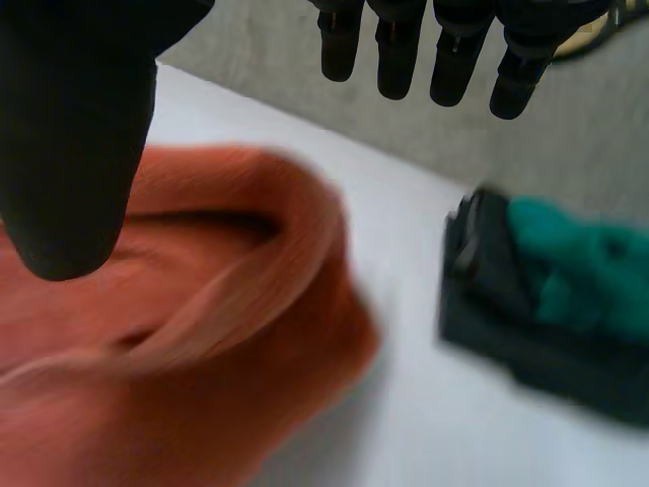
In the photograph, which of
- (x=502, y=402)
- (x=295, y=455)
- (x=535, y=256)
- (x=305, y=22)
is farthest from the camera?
(x=305, y=22)

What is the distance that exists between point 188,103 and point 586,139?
2.015 ft

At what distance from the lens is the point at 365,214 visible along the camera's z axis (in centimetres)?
45.4

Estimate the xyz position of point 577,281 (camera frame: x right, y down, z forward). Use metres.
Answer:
(0.195, 0.031, 0.302)

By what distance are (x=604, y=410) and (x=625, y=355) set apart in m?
0.049

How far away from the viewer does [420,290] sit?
35.7 centimetres

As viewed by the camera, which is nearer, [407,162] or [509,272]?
[509,272]

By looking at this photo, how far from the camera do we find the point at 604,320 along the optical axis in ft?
0.986

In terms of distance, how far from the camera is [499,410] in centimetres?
26.6

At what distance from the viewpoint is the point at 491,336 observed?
0.294 meters

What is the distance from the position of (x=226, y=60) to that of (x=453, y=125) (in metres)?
0.407

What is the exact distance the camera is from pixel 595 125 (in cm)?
61.6

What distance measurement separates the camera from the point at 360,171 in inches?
22.66

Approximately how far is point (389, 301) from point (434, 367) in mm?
66

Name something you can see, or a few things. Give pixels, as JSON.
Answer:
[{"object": "towel", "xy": [173, 346]}]

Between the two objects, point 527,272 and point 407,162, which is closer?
point 527,272

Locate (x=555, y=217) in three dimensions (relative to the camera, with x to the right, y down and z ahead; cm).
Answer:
(21.7, -2.1, 36.8)

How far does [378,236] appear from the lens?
41.8 cm
